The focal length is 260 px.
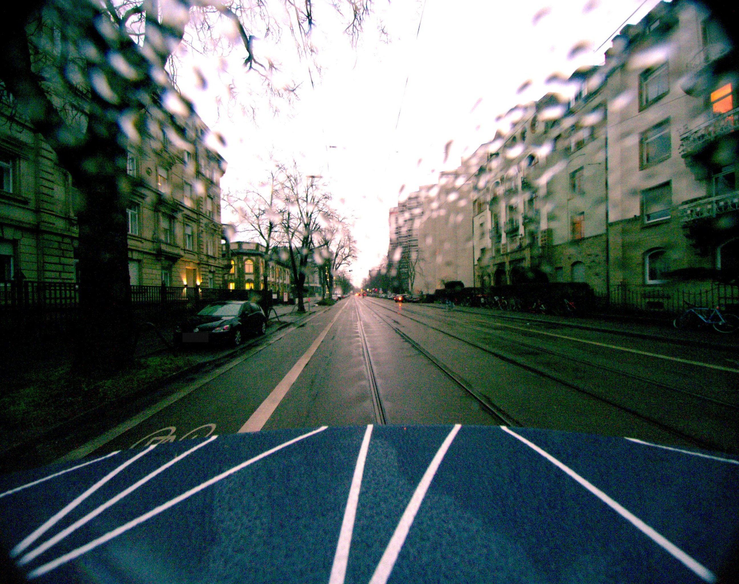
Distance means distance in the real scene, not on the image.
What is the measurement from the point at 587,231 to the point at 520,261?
5.40 meters

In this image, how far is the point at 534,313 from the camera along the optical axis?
1604 cm

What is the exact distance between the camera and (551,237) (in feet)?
73.5

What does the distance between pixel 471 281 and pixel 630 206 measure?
2703cm

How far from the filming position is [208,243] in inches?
1029

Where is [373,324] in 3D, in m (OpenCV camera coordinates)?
(0.12, 1.56, 13.84)

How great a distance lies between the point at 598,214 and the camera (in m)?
18.4

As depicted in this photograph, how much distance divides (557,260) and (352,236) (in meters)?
36.6

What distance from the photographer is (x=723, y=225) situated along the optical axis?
38.9ft

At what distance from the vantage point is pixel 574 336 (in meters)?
9.34

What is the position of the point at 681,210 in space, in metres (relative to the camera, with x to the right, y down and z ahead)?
(15.12, -4.11, 12.64)

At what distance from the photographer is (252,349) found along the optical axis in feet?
28.5

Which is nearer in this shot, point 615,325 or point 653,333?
point 653,333

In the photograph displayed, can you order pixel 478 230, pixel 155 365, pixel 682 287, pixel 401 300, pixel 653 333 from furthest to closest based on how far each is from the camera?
pixel 401 300 → pixel 478 230 → pixel 682 287 → pixel 653 333 → pixel 155 365

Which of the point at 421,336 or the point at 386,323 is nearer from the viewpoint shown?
the point at 421,336

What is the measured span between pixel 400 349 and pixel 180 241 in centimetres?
2312

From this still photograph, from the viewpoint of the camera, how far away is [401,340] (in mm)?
9033

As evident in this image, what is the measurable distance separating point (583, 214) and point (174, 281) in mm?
32694

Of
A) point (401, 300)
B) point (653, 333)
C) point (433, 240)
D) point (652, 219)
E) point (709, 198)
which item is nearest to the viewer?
point (653, 333)

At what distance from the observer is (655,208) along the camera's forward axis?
15.2 metres

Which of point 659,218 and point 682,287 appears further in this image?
point 659,218

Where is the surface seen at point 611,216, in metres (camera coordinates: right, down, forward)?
(15.98, -5.19, 17.25)

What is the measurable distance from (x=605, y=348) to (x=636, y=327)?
15.1ft
